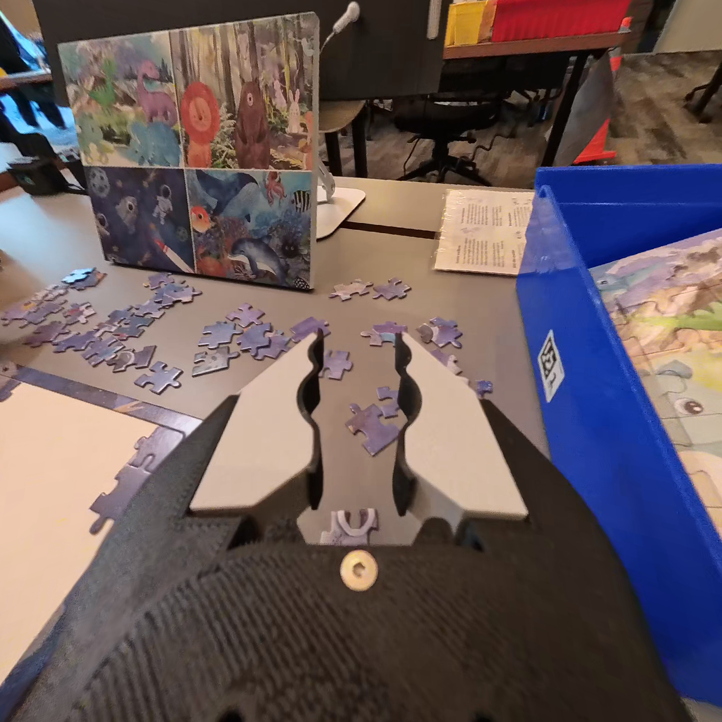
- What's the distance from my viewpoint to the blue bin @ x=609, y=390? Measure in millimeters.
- 124 mm
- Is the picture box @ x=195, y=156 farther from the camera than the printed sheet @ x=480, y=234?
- Nope
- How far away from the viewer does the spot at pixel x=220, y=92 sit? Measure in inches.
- 11.3 in
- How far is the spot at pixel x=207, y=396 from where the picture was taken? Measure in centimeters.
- 24.9 cm
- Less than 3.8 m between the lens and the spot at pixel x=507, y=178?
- Yep
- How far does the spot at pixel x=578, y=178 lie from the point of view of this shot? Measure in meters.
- 0.235 m
